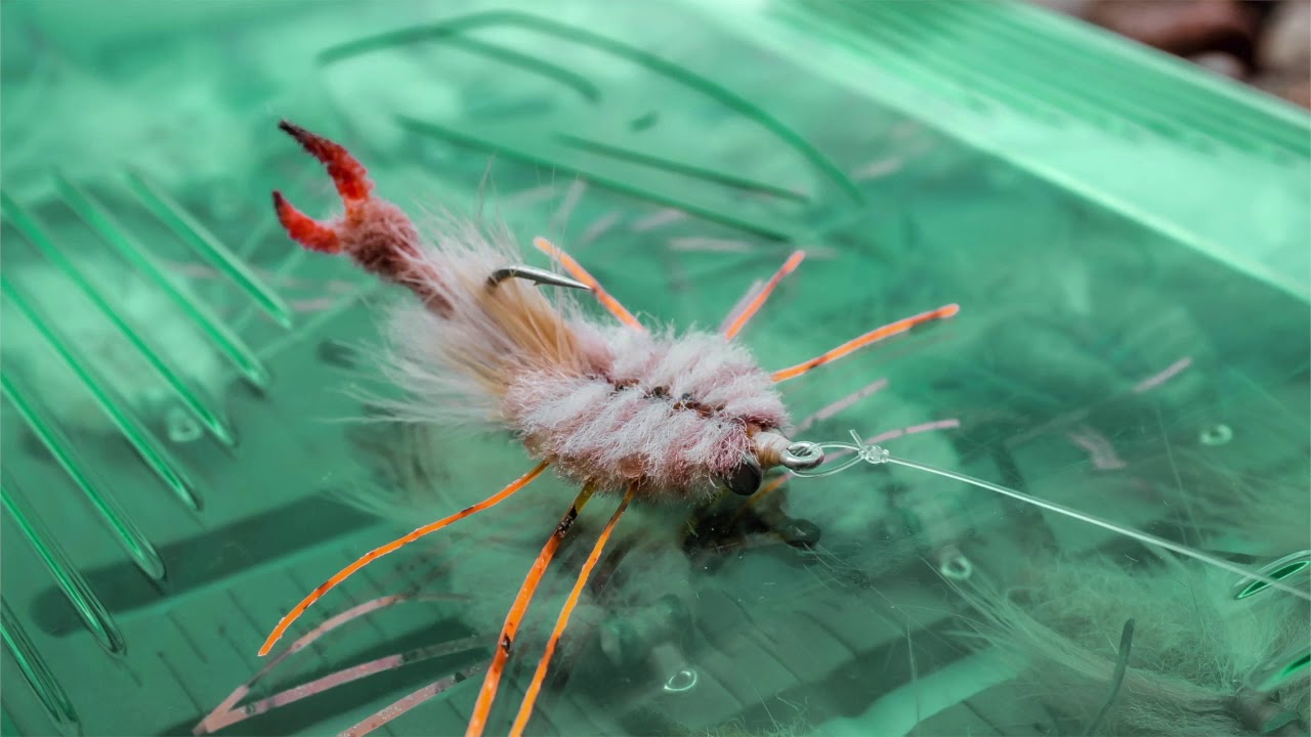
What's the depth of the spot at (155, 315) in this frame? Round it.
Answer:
14 centimetres.
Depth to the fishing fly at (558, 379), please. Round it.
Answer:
12 centimetres.
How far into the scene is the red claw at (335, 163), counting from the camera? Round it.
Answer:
12 centimetres.
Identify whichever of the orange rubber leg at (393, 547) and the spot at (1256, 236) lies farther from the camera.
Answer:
The spot at (1256, 236).
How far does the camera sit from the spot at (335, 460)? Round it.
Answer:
12 centimetres.
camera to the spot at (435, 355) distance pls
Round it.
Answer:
12 centimetres.
